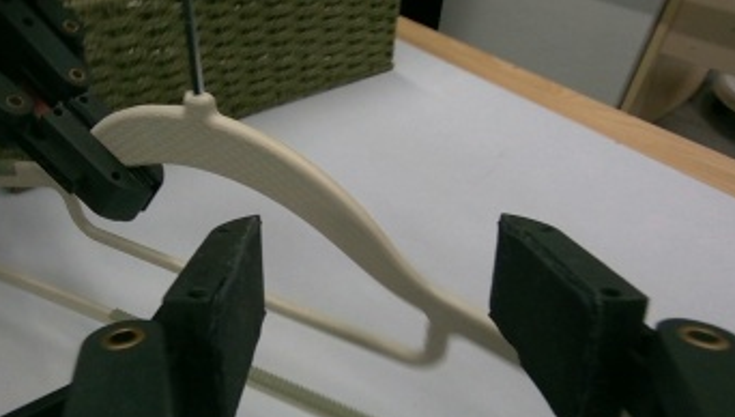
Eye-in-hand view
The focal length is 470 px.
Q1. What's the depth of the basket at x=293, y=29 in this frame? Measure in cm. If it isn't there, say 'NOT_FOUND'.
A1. approximately 40.4 cm

